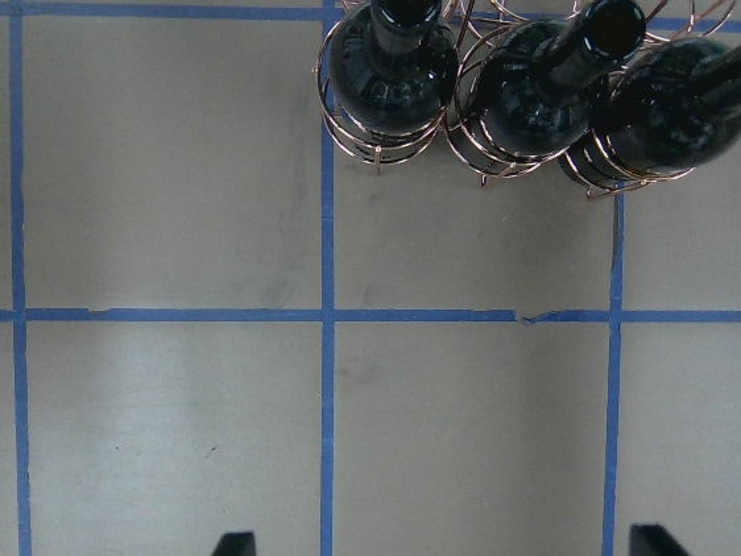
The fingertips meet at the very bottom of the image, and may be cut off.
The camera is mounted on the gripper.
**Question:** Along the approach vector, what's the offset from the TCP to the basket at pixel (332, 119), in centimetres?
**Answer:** 27.6cm

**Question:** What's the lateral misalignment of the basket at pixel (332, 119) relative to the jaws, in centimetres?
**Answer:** 5.4cm left

